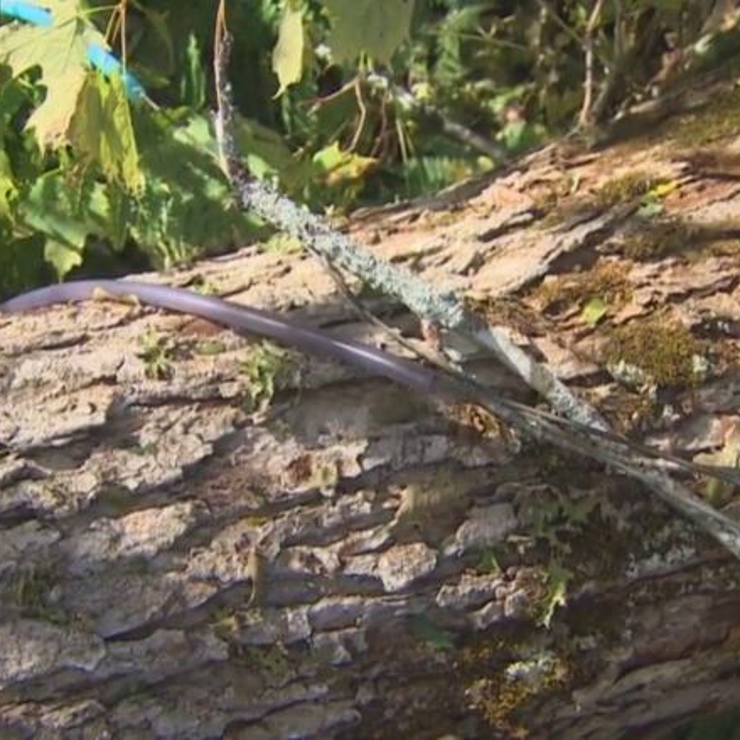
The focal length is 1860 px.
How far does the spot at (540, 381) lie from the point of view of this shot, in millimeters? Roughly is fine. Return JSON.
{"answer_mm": 1056}

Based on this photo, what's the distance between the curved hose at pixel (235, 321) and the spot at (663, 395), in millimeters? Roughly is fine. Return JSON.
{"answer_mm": 252}

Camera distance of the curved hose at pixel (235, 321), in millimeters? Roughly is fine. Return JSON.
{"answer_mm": 1075}

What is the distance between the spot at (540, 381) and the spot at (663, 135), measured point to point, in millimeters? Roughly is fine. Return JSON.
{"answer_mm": 238}

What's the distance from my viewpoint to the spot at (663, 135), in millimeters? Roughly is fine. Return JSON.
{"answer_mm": 1204}

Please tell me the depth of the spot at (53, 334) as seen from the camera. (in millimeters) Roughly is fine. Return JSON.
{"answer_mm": 1071}

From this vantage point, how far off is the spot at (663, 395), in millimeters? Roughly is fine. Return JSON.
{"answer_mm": 1079}

